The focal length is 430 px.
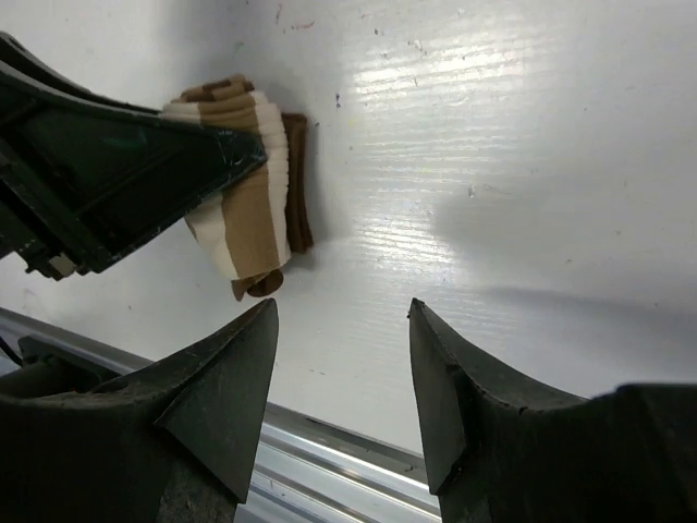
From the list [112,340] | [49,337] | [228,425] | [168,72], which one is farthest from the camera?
[49,337]

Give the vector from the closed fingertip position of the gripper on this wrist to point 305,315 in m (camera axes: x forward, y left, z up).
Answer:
(0.095, 0.024, -0.014)

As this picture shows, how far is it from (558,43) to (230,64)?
16.2 cm

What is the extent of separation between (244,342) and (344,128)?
0.12m

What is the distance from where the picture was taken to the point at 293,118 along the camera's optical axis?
20.7 centimetres

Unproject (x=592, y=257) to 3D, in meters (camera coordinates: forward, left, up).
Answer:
(0.154, -0.085, 0.001)

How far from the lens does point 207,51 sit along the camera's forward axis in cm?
23.3

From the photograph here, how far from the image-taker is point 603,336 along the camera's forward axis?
15.9cm

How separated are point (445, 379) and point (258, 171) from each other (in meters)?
0.14

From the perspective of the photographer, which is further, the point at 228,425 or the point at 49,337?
the point at 49,337

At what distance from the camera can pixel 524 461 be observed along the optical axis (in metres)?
0.05

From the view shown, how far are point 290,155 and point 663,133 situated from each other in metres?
0.15

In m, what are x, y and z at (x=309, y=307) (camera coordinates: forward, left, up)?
(0.240, 0.027, -0.027)

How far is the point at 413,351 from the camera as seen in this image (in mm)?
137

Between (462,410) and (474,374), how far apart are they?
0.044ft

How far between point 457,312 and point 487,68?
3.93 inches

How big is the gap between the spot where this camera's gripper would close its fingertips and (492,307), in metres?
0.07

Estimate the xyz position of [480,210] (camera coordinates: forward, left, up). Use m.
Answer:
(0.173, -0.050, 0.020)

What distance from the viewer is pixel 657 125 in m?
0.13

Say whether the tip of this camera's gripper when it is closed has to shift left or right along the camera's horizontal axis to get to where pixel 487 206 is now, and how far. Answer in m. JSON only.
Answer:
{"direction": "right", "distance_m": 0.057}

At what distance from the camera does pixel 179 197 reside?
7.24 inches

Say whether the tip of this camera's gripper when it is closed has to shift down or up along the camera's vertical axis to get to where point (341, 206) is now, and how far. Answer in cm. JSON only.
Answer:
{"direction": "up", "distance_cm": 4.4}

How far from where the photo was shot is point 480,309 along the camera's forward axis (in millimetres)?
184

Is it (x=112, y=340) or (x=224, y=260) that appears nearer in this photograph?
(x=224, y=260)

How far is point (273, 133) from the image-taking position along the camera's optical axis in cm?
19.6

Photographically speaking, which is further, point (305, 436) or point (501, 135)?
point (305, 436)

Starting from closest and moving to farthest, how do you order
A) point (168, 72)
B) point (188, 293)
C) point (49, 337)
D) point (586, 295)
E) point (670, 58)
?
1. point (670, 58)
2. point (586, 295)
3. point (168, 72)
4. point (188, 293)
5. point (49, 337)
